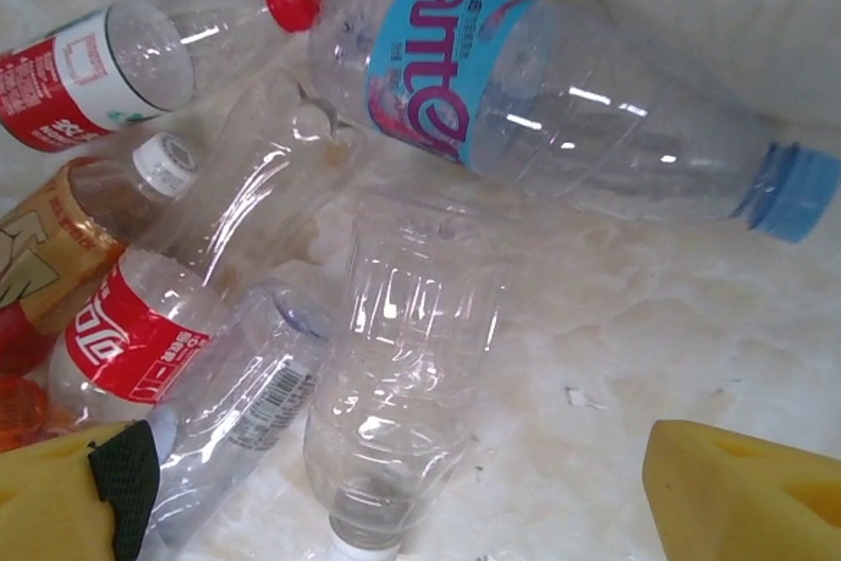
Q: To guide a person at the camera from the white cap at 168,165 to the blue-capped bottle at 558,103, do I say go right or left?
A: Right.
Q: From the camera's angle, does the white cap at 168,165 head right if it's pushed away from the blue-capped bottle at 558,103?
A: No.
